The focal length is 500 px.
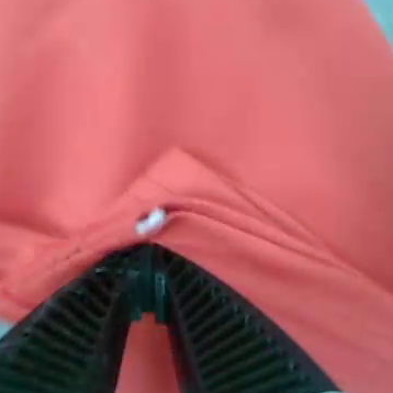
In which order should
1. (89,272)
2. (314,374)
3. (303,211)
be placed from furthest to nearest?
1. (303,211)
2. (89,272)
3. (314,374)

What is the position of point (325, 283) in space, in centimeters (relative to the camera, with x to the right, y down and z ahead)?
(3.5, 2.4, 13.8)

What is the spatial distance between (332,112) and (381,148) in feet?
0.057

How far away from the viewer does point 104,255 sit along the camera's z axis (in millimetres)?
129

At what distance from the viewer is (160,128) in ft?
0.421

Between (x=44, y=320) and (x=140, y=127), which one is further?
(x=140, y=127)

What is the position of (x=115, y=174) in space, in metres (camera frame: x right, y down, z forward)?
(-0.021, -0.006, 0.128)

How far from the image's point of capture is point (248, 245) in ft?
0.439

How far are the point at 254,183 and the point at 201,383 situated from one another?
60 mm

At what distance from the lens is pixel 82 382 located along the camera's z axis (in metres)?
0.086

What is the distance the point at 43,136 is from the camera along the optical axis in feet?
0.409

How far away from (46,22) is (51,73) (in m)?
0.012

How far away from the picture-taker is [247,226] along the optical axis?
0.133m

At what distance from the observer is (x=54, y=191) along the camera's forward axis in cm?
12.8

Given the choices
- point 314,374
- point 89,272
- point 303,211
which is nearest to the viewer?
point 314,374

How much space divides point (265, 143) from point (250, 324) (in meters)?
0.051

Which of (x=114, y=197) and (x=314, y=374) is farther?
(x=114, y=197)

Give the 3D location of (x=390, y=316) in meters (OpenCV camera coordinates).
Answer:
(0.055, 0.034, 0.143)

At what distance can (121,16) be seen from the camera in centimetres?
12.1

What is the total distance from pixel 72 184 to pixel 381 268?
8.8cm

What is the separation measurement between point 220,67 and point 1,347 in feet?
0.271

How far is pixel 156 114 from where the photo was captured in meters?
0.127

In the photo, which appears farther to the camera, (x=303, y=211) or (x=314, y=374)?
(x=303, y=211)
